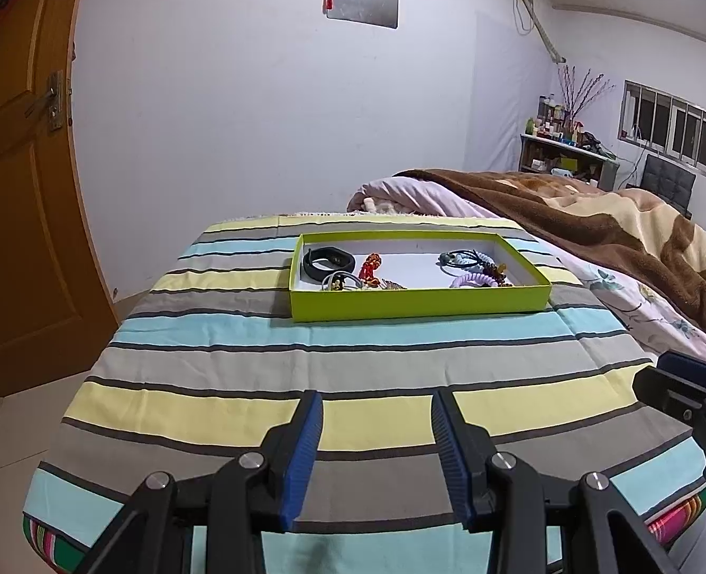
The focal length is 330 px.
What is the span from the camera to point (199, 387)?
23.0cm

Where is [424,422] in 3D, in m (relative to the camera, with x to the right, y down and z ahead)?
(0.048, 0.093, 0.205)

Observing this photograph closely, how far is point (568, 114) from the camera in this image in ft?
6.46

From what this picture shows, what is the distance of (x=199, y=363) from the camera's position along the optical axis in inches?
9.98

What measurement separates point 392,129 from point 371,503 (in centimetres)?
167.4

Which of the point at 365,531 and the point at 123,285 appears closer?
the point at 365,531

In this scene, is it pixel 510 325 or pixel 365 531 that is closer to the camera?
pixel 365 531

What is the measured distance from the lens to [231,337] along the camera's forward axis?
0.932ft

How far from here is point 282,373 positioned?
0.25 m

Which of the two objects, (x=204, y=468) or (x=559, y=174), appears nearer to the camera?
(x=204, y=468)

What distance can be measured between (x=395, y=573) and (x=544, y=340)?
0.25m

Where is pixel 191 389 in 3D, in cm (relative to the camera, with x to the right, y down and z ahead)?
(-13.0, 7.8, 22.7)

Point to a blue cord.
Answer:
[457,258]

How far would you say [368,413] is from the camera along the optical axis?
214 mm

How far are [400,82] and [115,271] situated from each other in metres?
1.59

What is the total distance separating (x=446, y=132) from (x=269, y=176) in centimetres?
107.0

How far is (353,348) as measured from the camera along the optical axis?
0.897 feet

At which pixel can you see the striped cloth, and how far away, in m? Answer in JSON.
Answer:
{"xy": [327, 342], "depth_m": 0.281}

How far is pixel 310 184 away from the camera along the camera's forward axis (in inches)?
56.82
